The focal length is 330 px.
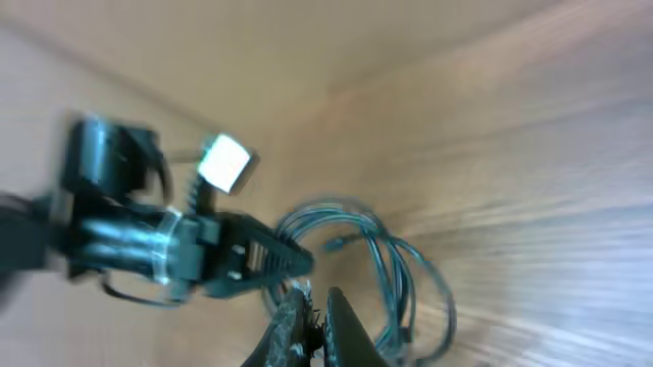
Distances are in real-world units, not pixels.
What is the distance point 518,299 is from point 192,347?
711 millimetres

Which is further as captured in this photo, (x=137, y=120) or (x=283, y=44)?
(x=137, y=120)

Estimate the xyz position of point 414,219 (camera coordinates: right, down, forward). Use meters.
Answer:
(0.126, 0.052, 0.457)

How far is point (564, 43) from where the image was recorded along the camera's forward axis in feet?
1.282

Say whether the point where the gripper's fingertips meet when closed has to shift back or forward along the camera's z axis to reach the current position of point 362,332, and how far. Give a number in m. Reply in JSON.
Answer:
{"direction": "back", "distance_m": 0.028}

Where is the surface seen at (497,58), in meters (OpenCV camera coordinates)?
(0.236, -0.168, 0.448)

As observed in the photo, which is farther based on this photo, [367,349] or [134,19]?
[134,19]

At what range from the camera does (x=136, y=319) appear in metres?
0.862

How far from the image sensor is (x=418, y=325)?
1.323 ft

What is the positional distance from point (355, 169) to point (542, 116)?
282 millimetres

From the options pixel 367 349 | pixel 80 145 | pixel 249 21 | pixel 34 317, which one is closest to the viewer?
pixel 367 349

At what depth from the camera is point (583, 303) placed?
301mm

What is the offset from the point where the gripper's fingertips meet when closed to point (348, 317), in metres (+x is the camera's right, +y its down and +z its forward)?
(0.006, -0.005, -0.022)

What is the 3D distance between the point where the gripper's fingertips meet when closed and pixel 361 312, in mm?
405

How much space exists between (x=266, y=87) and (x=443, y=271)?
523 millimetres

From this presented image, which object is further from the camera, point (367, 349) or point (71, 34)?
point (71, 34)

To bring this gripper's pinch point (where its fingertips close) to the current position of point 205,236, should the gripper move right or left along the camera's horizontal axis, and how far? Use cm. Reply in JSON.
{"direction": "left", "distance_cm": 9.2}

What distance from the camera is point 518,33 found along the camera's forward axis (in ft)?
1.434

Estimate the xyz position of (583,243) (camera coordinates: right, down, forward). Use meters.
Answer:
(0.250, 0.059, 0.316)

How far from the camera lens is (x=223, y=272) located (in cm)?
27.4

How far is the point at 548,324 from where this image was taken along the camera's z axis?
31.4 centimetres

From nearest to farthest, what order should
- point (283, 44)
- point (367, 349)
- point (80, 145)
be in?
point (367, 349)
point (80, 145)
point (283, 44)

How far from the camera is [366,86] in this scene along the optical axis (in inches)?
24.61

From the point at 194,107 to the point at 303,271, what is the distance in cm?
72.6

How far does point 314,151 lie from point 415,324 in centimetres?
38.2

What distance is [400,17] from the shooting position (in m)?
0.481

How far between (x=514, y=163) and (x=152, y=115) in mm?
916
